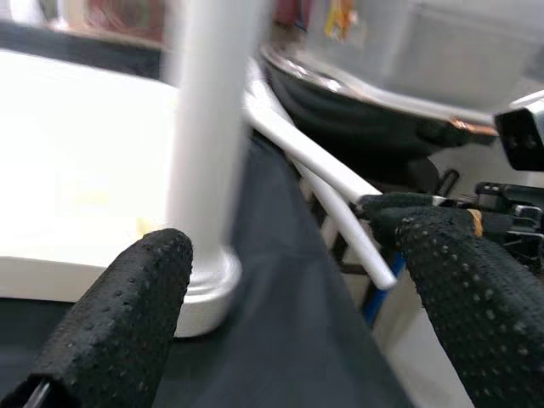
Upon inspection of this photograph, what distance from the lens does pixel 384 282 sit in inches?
18.01

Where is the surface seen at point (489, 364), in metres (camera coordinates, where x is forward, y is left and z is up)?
(0.065, -0.041, -0.030)

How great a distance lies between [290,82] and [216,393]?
17.51 inches

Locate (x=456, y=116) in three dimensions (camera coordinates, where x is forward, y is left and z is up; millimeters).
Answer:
(444, -234, 119)

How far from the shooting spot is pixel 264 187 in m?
0.373

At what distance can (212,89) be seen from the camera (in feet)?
0.499

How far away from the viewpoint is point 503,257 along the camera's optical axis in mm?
71

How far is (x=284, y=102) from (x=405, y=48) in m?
0.198

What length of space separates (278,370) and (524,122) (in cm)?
22.6

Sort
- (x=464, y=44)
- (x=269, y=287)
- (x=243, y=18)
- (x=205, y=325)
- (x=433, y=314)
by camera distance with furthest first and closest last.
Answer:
(x=464, y=44)
(x=269, y=287)
(x=205, y=325)
(x=243, y=18)
(x=433, y=314)

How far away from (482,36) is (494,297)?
1.573 ft

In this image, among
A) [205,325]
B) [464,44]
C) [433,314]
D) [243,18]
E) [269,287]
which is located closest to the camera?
[433,314]

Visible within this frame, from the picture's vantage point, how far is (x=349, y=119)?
0.484 metres

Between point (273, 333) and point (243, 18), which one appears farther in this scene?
point (273, 333)

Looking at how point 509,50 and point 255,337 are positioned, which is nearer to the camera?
point 255,337

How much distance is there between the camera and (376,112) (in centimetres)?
45.5

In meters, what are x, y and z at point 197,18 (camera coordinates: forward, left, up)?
(0.139, 0.032, 0.077)

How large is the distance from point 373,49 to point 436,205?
296 mm

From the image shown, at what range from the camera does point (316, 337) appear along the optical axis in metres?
0.220

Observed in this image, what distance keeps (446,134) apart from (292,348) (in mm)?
368

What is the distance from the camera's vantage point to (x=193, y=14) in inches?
5.45

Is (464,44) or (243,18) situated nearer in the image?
(243,18)

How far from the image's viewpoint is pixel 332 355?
0.211m
